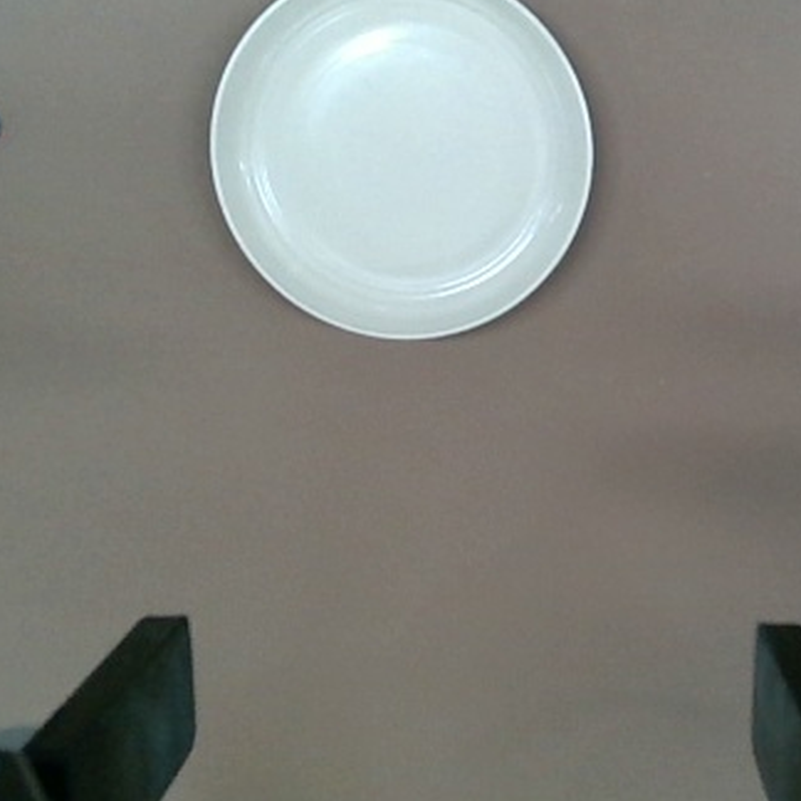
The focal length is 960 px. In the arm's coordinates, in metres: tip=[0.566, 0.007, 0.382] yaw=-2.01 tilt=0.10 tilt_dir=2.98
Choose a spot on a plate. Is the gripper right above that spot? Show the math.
Plate: at (404, 142)
Spot straight below the gripper: (499, 259)
Error right in the image ~ -0.049 m
Error up in the image ~ 0.064 m
Image right, in the arm's axes = (cos(yaw), sin(yaw)) = (cos(-2.01), sin(-2.01)) = (-0.425, -0.905)
Image up, in the arm's axes = (-sin(yaw), cos(yaw)) = (0.905, -0.425)
Move = error right * image right + error up * image up = -0.049 * (-0.425, -0.905) + 0.064 * (0.905, -0.425) = (0.079, 0.017) m
New position = tip + move = (0.566, 0.007) + (0.079, 0.017) = (0.645, 0.024) m
Length of the move = sqrt(0.079**2 + 0.017**2) = 0.081 m
Lined up (within 0.02 m)? 0.081 >= 0.02, so no
